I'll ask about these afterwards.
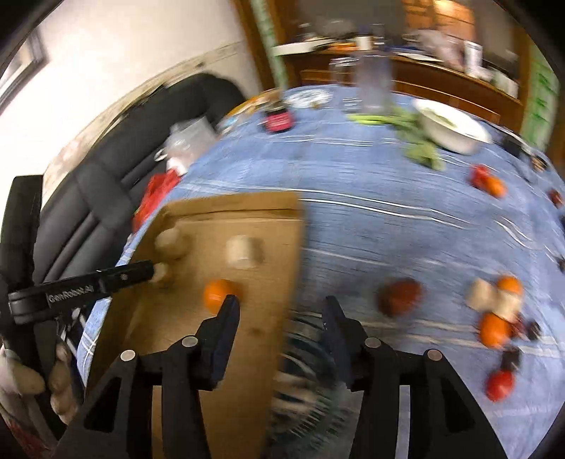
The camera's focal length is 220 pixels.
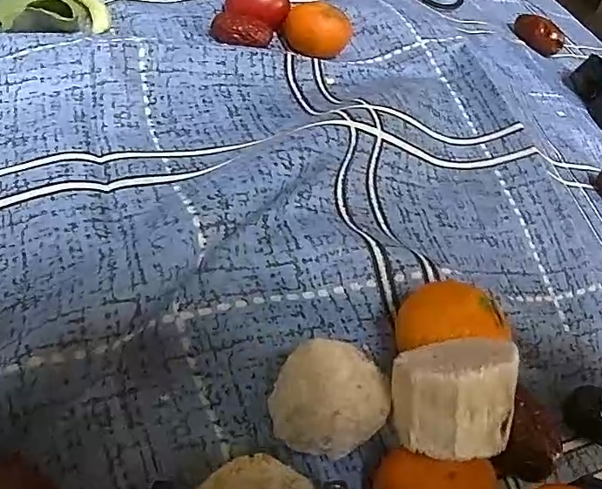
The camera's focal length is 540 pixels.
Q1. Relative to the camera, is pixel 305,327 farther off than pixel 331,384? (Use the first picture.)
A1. yes

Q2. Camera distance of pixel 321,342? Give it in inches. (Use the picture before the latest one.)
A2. 6.7 inches

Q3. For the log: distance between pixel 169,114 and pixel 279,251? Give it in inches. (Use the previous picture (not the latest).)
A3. 42.5 inches

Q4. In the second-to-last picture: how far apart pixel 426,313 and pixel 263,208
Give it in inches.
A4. 8.2 inches

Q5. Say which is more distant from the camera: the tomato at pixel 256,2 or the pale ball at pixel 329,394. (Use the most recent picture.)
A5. the tomato

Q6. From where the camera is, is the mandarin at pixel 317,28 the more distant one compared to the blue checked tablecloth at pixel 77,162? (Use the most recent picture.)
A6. yes

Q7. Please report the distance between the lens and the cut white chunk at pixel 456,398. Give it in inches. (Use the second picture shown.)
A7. 4.3 inches

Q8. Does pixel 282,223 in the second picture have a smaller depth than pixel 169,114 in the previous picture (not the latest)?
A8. yes

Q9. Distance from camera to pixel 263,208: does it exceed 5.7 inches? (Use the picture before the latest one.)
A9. yes

